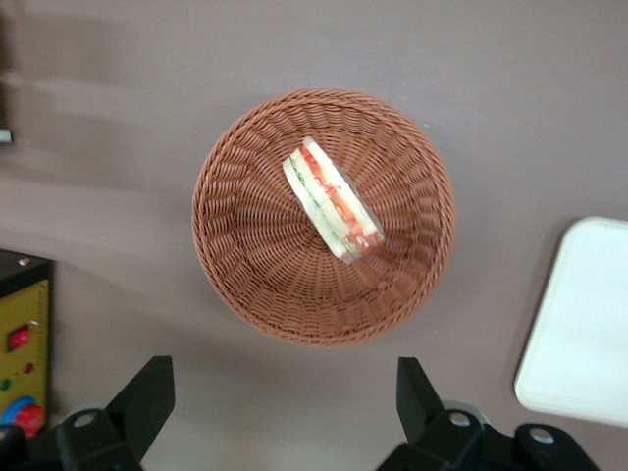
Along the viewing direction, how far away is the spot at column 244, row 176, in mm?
458 mm
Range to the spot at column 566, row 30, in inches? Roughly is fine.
16 in
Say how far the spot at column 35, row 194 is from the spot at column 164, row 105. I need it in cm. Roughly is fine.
21 cm
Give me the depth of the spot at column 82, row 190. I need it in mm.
487 mm
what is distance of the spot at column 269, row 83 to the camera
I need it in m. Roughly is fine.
0.44 m
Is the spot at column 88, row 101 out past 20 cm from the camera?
Yes
